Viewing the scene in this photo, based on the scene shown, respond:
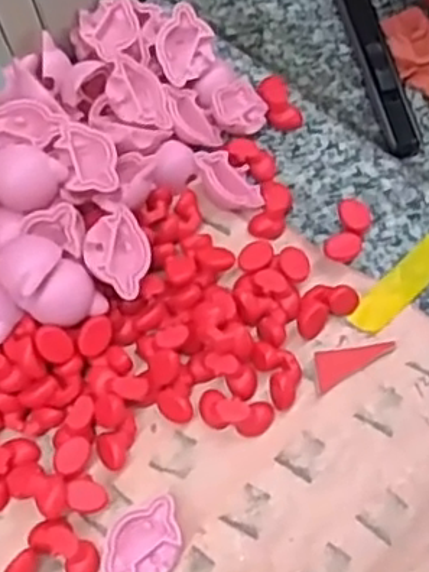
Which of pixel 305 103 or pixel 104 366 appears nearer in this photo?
pixel 104 366

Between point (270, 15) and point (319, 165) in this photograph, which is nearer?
point (319, 165)

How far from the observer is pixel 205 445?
359 millimetres

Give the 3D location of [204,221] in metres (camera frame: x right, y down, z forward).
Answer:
(-0.004, -0.030, 0.407)

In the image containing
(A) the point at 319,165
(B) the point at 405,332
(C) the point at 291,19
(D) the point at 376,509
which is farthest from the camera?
(C) the point at 291,19

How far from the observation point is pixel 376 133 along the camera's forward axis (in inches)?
17.34

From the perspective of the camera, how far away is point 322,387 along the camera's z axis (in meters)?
0.363

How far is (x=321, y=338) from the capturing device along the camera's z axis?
0.377 meters

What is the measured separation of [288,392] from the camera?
35.9 centimetres

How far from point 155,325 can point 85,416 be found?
0.166 ft

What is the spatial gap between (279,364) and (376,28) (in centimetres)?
20.8

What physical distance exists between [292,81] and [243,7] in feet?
0.188

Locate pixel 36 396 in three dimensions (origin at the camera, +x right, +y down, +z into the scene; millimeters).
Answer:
(-73, 46, 357)

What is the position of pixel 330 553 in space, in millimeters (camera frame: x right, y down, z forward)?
(47, 109, 336)

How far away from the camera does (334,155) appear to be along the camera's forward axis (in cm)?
42.7

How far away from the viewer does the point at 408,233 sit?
0.404 metres

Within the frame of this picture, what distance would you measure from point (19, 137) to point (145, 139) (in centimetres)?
5.6

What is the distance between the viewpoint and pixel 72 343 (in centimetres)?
35.8

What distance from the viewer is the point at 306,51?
468 millimetres

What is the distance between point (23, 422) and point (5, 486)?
28mm

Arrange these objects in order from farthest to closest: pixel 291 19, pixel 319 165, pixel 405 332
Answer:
1. pixel 291 19
2. pixel 319 165
3. pixel 405 332

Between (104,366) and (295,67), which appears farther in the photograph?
(295,67)

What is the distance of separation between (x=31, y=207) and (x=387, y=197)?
0.168m
